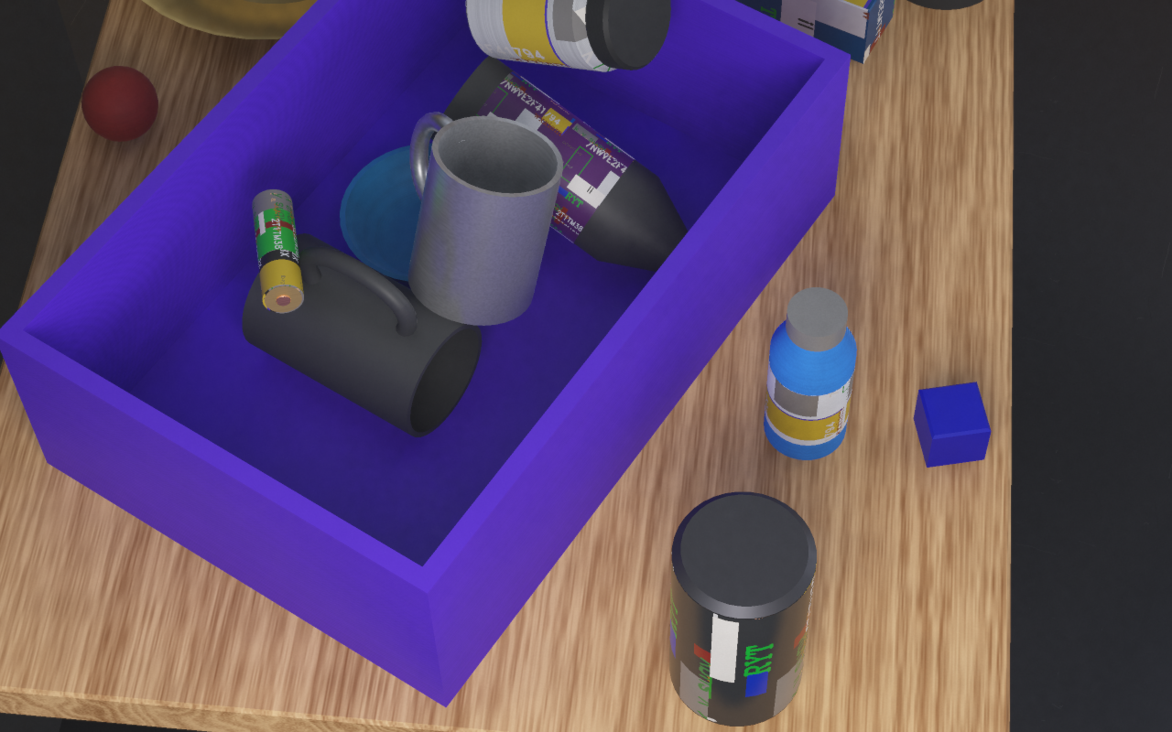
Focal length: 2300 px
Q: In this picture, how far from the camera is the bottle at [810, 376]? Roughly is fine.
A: 1148 mm
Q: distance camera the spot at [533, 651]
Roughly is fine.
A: 1153 mm
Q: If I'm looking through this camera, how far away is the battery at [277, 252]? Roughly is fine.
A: 1169 mm
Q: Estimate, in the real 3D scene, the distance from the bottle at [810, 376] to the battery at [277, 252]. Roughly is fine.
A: 277 mm
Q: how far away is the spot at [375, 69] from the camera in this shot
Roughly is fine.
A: 1311 mm
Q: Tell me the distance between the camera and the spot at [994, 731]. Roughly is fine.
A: 1124 mm
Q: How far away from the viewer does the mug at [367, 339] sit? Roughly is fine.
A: 1180 mm
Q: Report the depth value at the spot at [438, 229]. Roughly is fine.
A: 1160 mm
